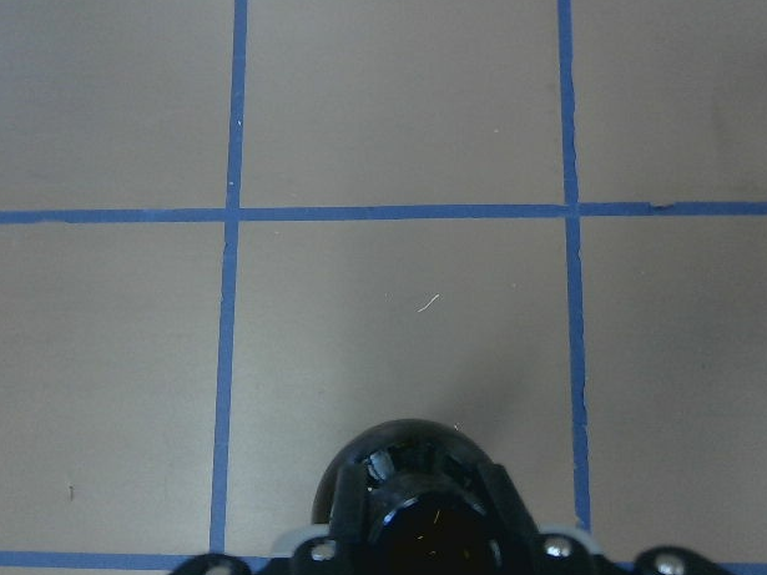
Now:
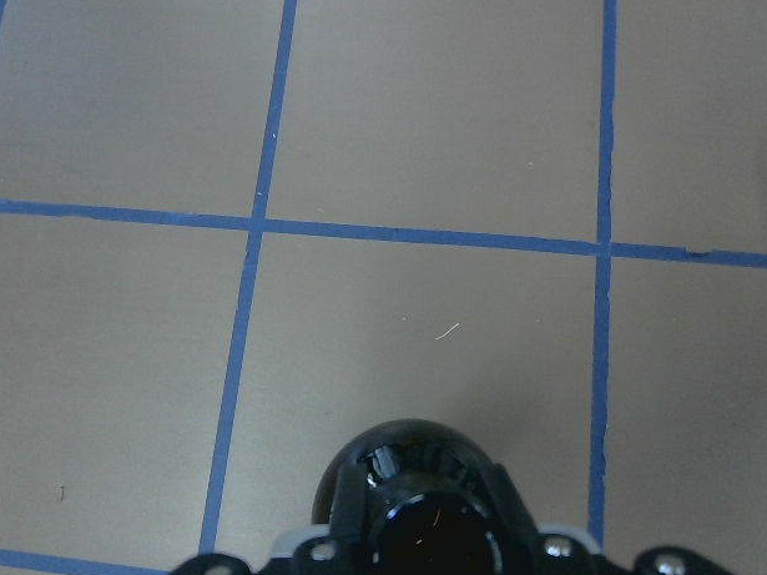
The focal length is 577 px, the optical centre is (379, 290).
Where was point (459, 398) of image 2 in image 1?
[445, 366]
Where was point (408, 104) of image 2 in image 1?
[370, 80]
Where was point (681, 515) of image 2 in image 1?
[659, 455]
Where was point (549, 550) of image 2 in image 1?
on the gripper
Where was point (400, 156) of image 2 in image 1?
[368, 134]
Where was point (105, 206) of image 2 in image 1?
[78, 209]
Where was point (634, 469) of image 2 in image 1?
[613, 417]
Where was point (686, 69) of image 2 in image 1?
[641, 23]
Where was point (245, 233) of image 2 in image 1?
[221, 224]
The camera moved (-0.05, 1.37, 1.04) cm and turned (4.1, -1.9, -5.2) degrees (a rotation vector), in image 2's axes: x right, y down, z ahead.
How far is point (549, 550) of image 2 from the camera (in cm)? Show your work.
Same point in image 1: it moves with the camera, so can't triangulate
Depth ≈ 11.2 cm
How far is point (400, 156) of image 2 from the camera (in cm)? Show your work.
Same point in image 1: (368, 134)
Lens distortion: small
Corrected for the turn = (368, 134) rotated by (-4.1, 1.9, 5.2) degrees = (399, 178)
Shift in y = 178 - 156 = 22 px
Pixels from centre = 178 - 290 = -112 px
Depth = (focal length · move down - pixels from centre · move ahead) / shift = (577 · 1.37 - (-112) · 1.04) / 22 = (790.49 - (-116.48)) / 22 = 906.97 / 22 = 41.2 cm
